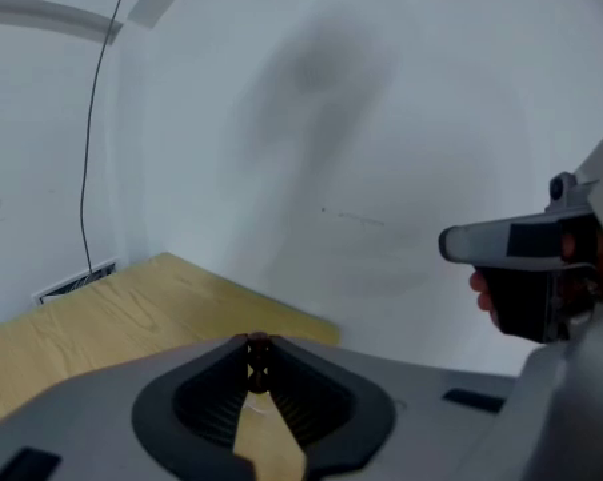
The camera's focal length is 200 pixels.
[INFO] nearer of pixel (268,332) and pixel (106,261): pixel (268,332)
[INFO] direct distance pixel (268,332)–the table at (95,324) (centimetres): 39.1
[INFO] distance between pixel (203,104) and pixel (120,237) (centimetres): 54.2
